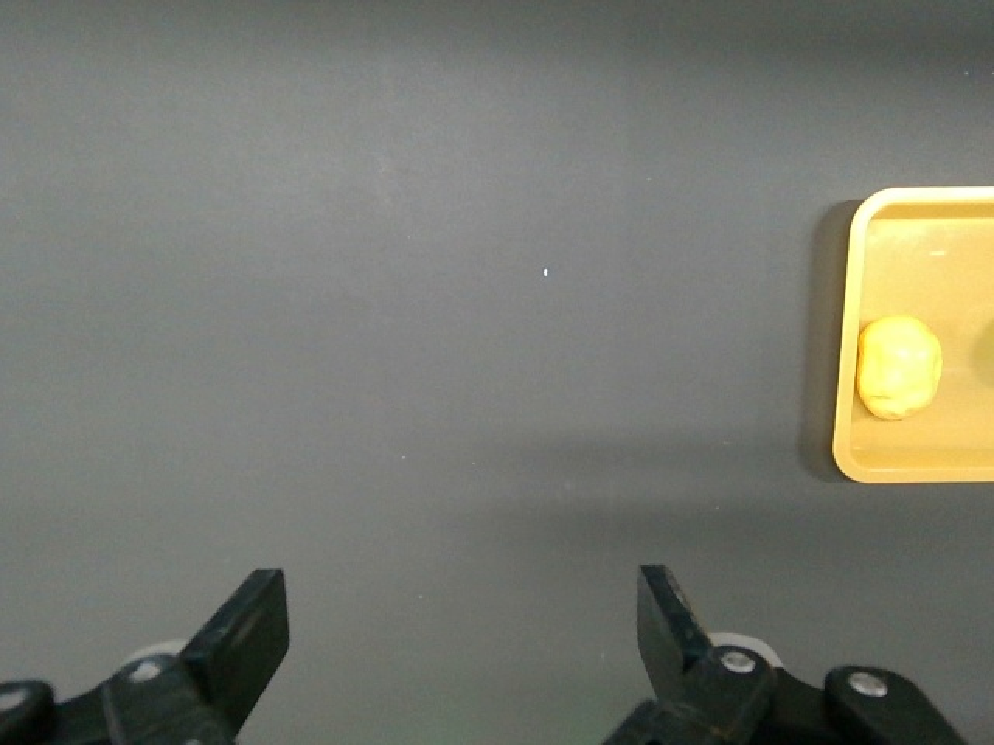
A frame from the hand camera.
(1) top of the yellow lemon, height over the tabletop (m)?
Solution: Roughly 0.052 m.
